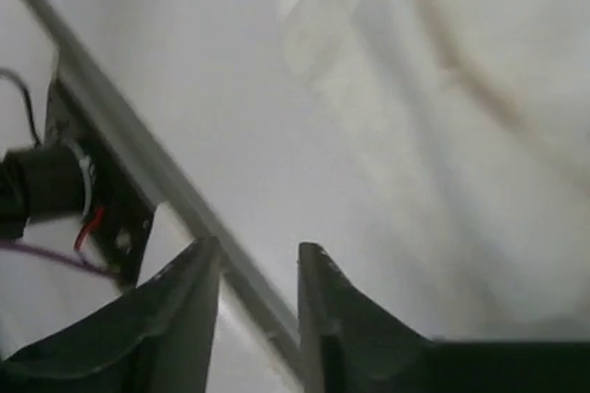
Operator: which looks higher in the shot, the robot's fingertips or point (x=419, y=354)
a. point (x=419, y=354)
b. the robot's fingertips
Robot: b
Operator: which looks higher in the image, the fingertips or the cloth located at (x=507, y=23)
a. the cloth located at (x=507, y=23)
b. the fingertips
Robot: a
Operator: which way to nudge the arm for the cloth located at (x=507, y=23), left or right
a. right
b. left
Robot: a
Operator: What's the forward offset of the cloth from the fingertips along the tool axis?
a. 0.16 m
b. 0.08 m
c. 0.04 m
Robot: b
